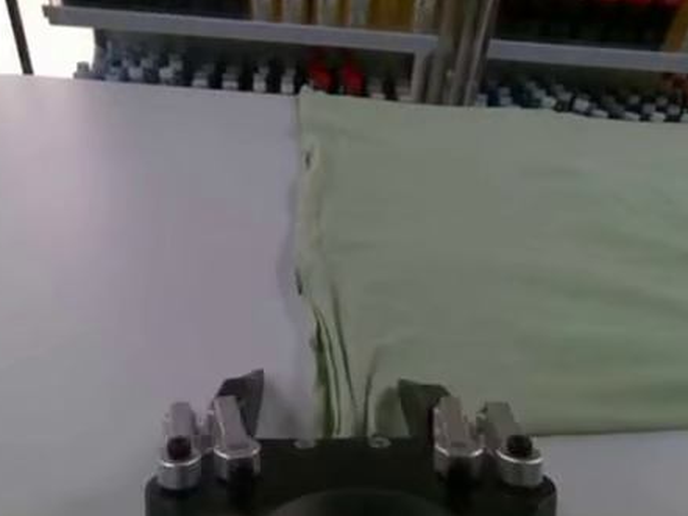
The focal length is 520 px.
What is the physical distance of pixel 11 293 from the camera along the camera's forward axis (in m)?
0.262

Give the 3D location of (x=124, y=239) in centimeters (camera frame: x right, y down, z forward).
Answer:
(-13.8, -1.2, 31.3)

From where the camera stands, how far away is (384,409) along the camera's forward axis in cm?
22.8

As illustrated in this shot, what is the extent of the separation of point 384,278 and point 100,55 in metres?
1.341

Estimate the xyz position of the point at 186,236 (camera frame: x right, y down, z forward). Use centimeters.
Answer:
(-10.2, -1.4, 32.4)

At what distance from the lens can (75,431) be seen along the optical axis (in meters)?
0.204

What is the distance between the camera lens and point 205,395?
0.743 ft

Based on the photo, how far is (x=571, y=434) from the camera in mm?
231

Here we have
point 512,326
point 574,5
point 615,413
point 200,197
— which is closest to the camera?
point 615,413

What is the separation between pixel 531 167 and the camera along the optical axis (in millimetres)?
461

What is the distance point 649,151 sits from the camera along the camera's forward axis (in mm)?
518

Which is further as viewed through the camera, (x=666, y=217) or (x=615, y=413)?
(x=666, y=217)

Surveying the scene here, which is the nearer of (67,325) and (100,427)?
(100,427)

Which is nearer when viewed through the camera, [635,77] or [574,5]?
[574,5]

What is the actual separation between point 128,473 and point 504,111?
0.511 meters

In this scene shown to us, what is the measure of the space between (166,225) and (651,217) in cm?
35.8

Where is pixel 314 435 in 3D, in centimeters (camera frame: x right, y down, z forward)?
(-1.4, 8.2, 23.4)

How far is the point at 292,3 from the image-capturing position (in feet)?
3.729

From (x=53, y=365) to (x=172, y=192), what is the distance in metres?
0.168

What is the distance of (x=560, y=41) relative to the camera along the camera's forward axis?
1222mm

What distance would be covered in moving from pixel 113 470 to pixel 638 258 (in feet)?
1.118

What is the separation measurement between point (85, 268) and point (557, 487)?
0.856 feet

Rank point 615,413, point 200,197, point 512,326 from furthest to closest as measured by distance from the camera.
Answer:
point 200,197
point 512,326
point 615,413
